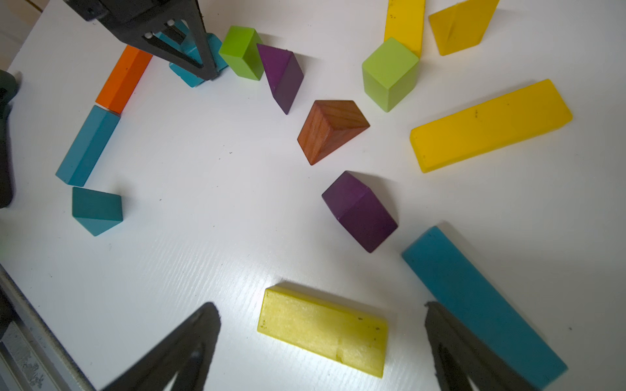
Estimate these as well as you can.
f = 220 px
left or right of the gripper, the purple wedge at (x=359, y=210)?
right

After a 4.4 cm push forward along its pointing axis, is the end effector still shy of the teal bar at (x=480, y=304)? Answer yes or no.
no

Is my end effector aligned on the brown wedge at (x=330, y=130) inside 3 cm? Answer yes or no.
no

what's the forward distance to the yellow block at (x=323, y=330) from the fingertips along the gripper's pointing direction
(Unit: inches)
1.2 in

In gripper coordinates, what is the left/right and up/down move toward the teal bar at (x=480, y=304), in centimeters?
right: 9.6 cm, down: 2.7 cm

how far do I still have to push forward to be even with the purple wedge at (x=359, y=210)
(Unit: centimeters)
6.5 cm

